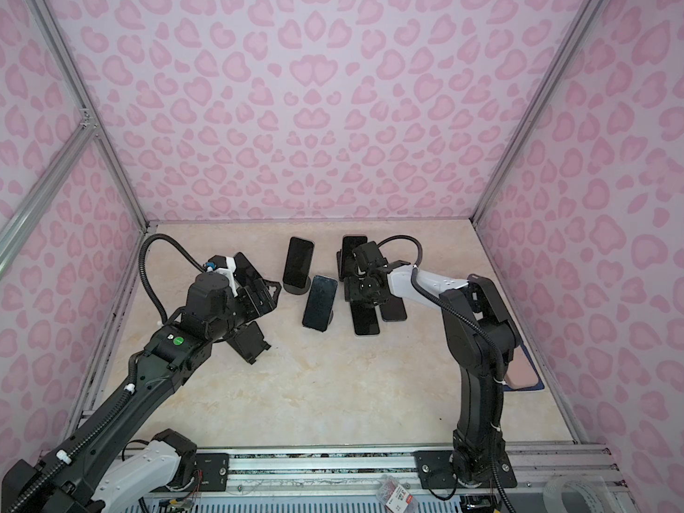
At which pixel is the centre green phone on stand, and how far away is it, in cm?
(322, 294), 94.0 cm
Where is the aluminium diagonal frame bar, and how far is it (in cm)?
(86, 135), 88.3 cm
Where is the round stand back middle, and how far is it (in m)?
(294, 289), 1.035 m
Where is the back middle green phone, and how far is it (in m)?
(299, 252), 0.968 m
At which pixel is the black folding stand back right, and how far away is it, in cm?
(340, 276), 107.4 cm
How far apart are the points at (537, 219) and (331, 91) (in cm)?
68.3
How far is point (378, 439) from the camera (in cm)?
79.9
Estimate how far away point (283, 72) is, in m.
0.889
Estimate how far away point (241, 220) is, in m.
1.252
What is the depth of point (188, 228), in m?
1.215
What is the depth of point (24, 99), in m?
0.738
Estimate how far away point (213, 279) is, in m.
0.585
